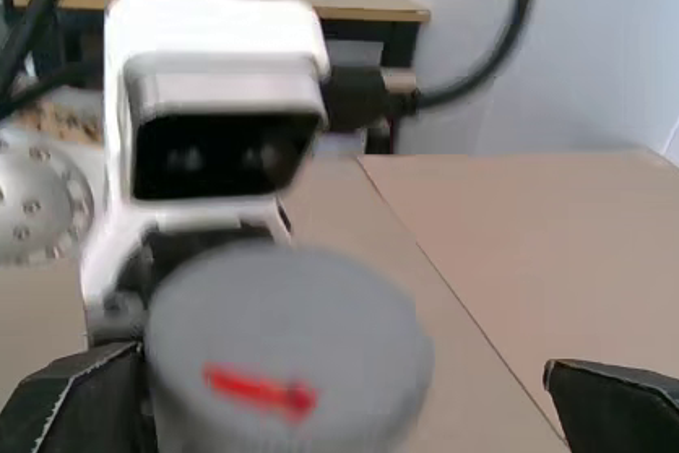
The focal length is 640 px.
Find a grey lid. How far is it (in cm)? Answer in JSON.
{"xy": [276, 314], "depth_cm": 10.2}
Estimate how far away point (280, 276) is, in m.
0.112
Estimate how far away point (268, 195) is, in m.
0.159
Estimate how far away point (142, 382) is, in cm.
9.8
